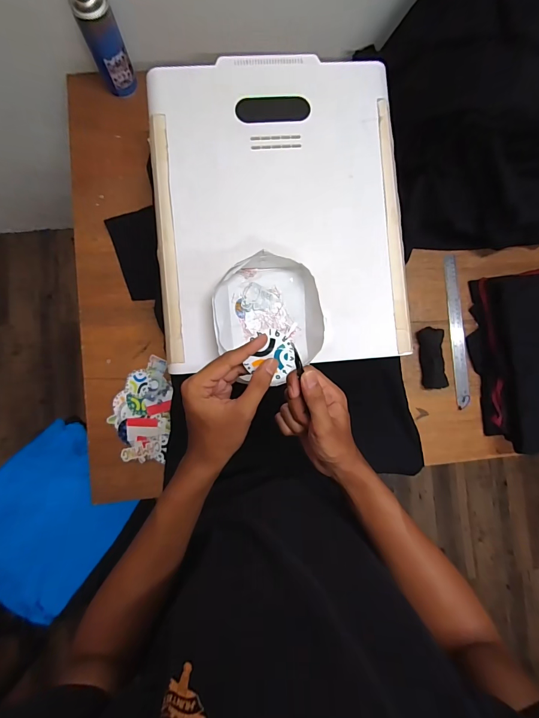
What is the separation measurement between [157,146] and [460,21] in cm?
51.3

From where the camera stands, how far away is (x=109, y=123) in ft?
2.472

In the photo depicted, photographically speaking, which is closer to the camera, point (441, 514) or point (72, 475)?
point (72, 475)

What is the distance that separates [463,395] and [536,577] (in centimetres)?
141.0

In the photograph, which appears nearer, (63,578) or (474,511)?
(63,578)

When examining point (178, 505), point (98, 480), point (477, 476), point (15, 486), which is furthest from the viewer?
point (477, 476)

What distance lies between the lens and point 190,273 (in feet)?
1.817

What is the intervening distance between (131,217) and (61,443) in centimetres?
58.4

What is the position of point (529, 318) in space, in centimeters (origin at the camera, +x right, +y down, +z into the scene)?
(52.2, -8.3, 69.6)

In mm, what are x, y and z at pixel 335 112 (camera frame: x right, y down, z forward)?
(109, -409, 574)

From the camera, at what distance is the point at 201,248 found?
0.559 metres

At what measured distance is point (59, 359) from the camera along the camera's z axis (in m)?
1.503

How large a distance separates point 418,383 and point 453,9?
2.090ft

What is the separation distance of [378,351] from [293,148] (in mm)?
365

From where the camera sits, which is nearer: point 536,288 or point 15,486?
point 536,288

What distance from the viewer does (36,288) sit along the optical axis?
4.964ft

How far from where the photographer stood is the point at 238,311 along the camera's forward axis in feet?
1.794

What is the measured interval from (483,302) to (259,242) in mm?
500

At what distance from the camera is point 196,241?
1.830 feet

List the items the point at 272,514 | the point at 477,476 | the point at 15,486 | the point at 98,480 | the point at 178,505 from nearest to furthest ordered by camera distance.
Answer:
the point at 178,505
the point at 272,514
the point at 98,480
the point at 15,486
the point at 477,476

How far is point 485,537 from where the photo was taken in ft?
4.991

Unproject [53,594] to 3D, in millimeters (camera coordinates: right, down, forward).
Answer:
(-551, 601, 883)

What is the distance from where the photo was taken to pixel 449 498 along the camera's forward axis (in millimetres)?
1531
